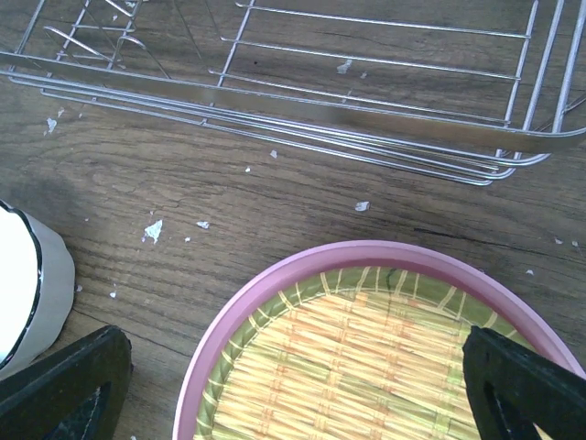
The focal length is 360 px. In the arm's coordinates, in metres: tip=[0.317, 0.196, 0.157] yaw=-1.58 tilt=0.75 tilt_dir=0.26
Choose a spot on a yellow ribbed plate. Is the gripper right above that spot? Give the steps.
Yellow ribbed plate: pixel (366, 368)
Spot straight below the gripper: (342, 336)
Error right in the image ≈ 0.012 m
Error up in the image ≈ -0.016 m
Image right, in the arm's axes = (cos(yaw), sin(yaw)) = (cos(-1.58), sin(-1.58)) = (-0.009, -1.000)
Image up, in the arm's axes = (-sin(yaw), cos(yaw)) = (1.000, -0.009)
Move = error right × image right + error up × image up = 0.012 × (-0.009, -1.000) + (-0.016) × (1.000, -0.009) = (-0.016, -0.012) m
Goal = tip + move = (0.317, 0.196) + (-0.016, -0.012) = (0.301, 0.184) m
Distance to move = √((-0.016)² + (-0.012)²) = 0.02000 m
Lined up (within 0.02 m)? 0.02000 ≥ 0.02, so no
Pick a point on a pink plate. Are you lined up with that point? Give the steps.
Pink plate: pixel (366, 252)
Spot straight below the gripper: (342, 336)
Error right in the image ≈ 0.016 m
Error up in the image ≈ 0.042 m
Image right, in the arm's axes = (cos(yaw), sin(yaw)) = (cos(-1.58), sin(-1.58)) = (-0.009, -1.000)
Image up, in the arm's axes = (-sin(yaw), cos(yaw)) = (1.000, -0.009)
Move = error right × image right + error up × image up = 0.016 × (-0.009, -1.000) + 0.042 × (1.000, -0.009) = (0.042, -0.016) m
Goal = tip + move = (0.317, 0.196) + (0.042, -0.016) = (0.359, 0.180) m
Distance to move = √(0.042² + (-0.016)²) = 0.045 m
Lined up (within 0.02 m)? 0.045 ≥ 0.02, so no
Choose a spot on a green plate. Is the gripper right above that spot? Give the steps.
Green plate: pixel (245, 335)
Spot straight below the gripper: (342, 336)
Error right in the image ≈ -0.050 m
Error up in the image ≈ 0.001 m
Image right, in the arm's axes = (cos(yaw), sin(yaw)) = (cos(-1.58), sin(-1.58)) = (-0.009, -1.000)
Image up, in the arm's axes = (-sin(yaw), cos(yaw)) = (1.000, -0.009)
Move = error right × image right + error up × image up = -0.050 × (-0.009, -1.000) + 0.001 × (1.000, -0.009) = (0.001, 0.050) m
Goal = tip + move = (0.317, 0.196) + (0.001, 0.050) = (0.318, 0.246) m
Distance to move = √(0.001² + 0.050²) = 0.050 m
Lined up (within 0.02 m)? 0.050 ≥ 0.02, so no
